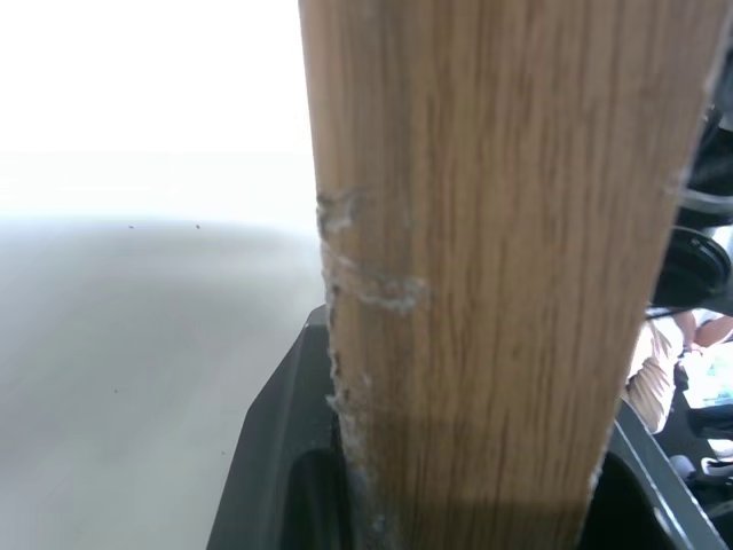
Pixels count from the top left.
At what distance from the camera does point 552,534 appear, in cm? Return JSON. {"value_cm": 6.2}
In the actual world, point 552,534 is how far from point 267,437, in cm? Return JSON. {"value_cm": 4.2}
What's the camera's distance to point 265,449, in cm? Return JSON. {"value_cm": 6.2}
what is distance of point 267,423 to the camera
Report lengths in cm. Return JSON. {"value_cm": 6.5}
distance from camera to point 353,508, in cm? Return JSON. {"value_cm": 6.4}
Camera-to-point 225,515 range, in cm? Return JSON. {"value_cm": 5.7}
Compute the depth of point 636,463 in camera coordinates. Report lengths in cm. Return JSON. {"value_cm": 6.2}
